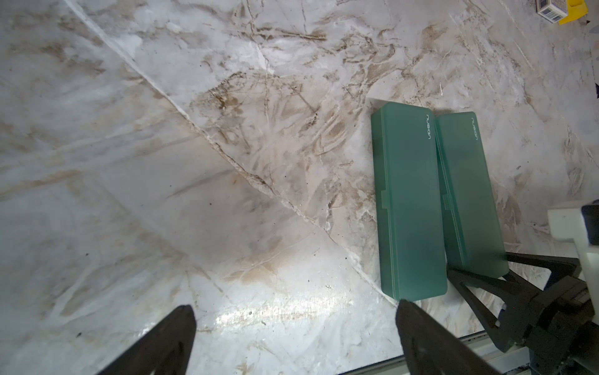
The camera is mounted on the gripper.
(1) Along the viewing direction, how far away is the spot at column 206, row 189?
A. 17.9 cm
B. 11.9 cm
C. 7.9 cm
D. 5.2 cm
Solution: A
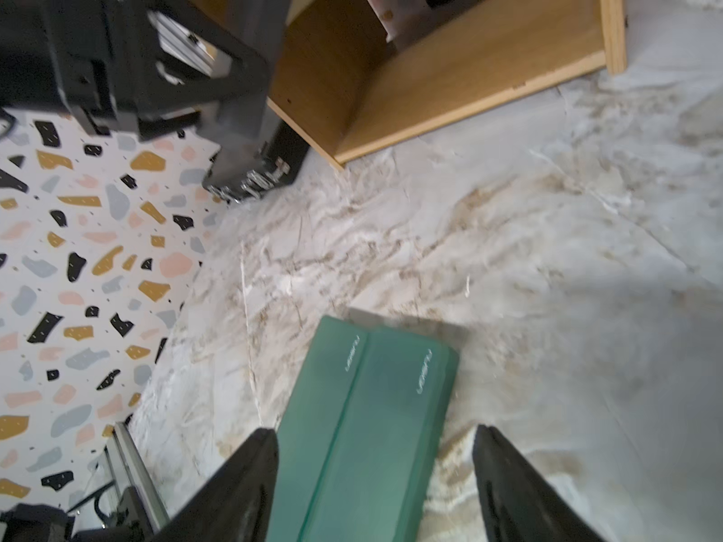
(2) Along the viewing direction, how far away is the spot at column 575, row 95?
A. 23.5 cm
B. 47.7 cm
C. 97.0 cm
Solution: A
